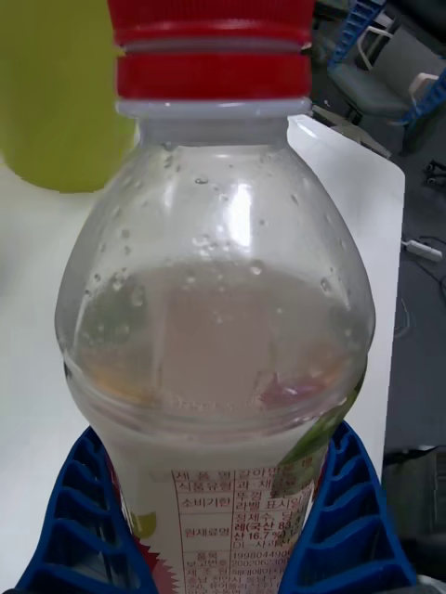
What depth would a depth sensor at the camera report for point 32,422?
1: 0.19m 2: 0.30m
2
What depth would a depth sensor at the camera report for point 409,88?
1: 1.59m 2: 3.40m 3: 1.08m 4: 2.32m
4
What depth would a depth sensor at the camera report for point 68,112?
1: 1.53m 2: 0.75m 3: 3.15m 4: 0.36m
4
